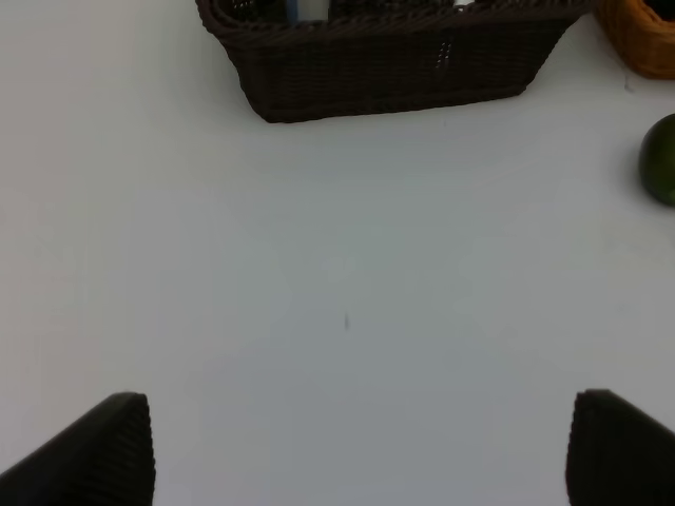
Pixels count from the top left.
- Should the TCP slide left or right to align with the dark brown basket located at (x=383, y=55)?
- right
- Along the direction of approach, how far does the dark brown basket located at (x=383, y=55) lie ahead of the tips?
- about 399 mm
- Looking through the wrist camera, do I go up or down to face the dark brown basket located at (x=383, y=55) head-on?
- up
